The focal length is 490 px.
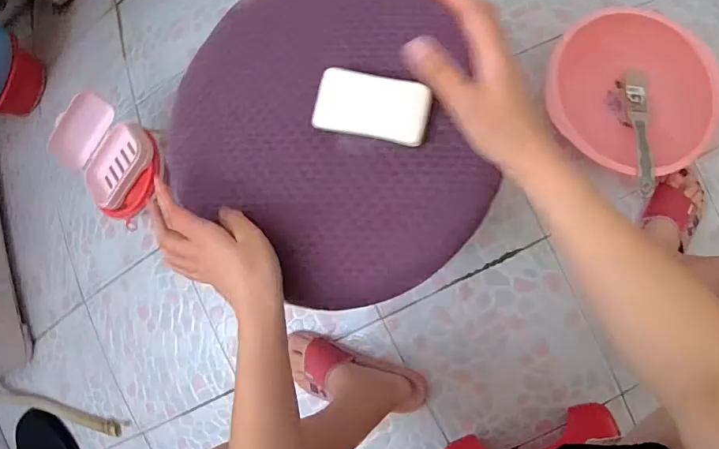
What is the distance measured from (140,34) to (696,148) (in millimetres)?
1084

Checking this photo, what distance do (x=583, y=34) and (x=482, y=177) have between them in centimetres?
45.0

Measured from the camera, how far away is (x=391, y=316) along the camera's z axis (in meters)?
0.786

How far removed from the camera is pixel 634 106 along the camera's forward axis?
0.652 meters

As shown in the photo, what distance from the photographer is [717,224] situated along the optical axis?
0.661 m

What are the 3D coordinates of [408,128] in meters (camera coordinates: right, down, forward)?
(0.041, -0.082, 0.411)

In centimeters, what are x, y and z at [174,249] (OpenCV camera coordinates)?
(-17.1, 2.1, 42.2)

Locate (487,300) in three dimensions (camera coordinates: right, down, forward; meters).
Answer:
(0.202, 0.121, 0.747)

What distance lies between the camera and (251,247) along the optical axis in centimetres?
40.1

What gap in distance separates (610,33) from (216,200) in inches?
25.05

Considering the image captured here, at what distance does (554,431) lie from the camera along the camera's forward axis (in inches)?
27.54

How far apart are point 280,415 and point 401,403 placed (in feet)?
1.262

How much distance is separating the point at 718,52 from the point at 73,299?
136.5cm

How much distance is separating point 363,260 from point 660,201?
0.525 meters

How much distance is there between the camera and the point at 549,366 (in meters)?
0.710

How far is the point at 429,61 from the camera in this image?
328 mm

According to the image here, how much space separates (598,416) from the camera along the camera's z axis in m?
0.659

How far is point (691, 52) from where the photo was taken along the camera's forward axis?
1.926 feet
